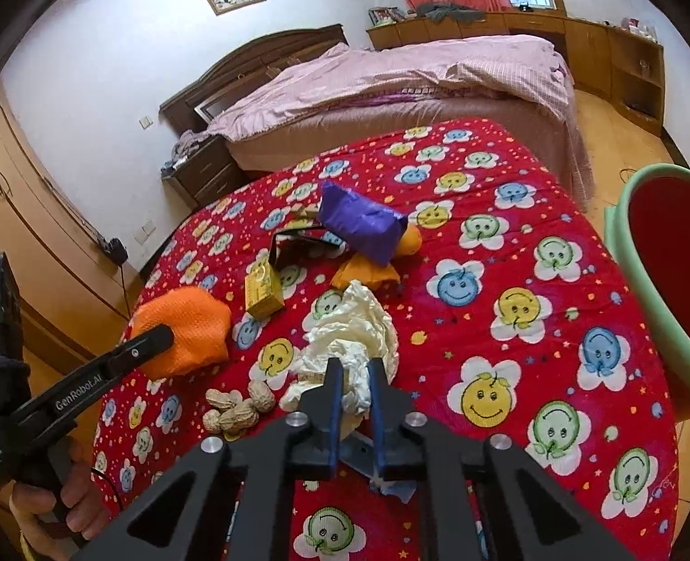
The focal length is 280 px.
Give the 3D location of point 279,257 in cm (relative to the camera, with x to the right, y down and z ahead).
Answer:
(-6.0, -2.1, 25.3)

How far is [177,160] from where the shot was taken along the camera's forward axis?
1.515 meters

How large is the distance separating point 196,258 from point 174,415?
219 millimetres

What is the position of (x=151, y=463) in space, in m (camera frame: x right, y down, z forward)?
(-0.175, 0.159, 0.162)

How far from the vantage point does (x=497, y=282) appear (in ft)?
0.506

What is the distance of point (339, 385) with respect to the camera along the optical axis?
0.318ft

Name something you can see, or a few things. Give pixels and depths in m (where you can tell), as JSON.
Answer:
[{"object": "bin", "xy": [624, 253]}, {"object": "white wad", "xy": [352, 330], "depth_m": 0.132}, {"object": "table", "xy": [534, 344], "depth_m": 0.122}]

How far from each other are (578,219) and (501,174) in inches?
3.45

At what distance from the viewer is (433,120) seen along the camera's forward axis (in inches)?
28.62

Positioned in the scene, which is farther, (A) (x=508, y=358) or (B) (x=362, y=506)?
(A) (x=508, y=358)

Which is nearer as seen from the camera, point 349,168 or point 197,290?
point 197,290

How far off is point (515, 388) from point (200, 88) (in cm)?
239.4

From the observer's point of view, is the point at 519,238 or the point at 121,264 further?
the point at 121,264

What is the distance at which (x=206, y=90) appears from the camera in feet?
5.161

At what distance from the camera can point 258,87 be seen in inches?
71.08

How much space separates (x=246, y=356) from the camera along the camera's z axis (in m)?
0.196

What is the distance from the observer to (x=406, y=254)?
0.185 metres

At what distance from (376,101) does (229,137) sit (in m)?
1.095
